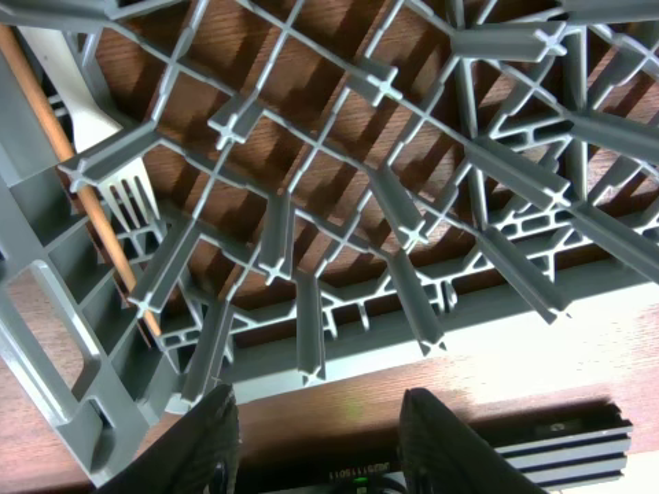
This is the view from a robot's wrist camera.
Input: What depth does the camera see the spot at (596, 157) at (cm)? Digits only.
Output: 25.0
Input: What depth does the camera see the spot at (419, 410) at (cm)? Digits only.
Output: 8.2
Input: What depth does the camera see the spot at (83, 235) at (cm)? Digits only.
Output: 23.2
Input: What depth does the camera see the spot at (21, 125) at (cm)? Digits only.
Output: 19.2
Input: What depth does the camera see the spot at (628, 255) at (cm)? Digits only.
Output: 20.9
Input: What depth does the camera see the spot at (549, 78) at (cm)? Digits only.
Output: 22.6
